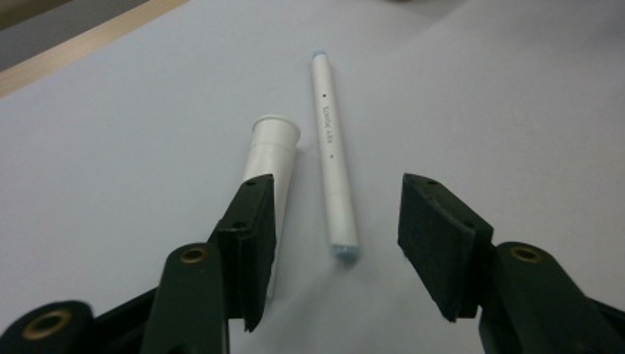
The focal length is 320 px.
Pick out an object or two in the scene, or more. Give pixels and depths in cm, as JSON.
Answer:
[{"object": "white pen", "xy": [333, 155], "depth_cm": 17.3}]

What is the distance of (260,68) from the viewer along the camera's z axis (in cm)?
24.0

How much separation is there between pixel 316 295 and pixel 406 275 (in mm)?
40

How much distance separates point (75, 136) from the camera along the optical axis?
21.9 cm

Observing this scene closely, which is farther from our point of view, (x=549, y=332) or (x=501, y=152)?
(x=501, y=152)

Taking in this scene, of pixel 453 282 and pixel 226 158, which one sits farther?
pixel 226 158

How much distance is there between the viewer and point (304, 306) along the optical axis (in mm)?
137

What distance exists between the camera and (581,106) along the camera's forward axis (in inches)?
7.19

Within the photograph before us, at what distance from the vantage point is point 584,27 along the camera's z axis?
0.223 meters

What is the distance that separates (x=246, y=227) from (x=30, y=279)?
15.9 cm

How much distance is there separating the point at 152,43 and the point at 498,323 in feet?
1.038

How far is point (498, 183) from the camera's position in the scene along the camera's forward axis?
16.0 cm

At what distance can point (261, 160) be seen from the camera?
15.8 centimetres

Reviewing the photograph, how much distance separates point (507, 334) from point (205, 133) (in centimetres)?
18.9

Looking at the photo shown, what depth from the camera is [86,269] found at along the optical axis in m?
0.159

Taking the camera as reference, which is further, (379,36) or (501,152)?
(379,36)

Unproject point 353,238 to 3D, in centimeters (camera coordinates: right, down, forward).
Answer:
(1.8, 2.7, 14.2)

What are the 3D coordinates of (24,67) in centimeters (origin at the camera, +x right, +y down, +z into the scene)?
(-28.6, -10.9, 31.5)
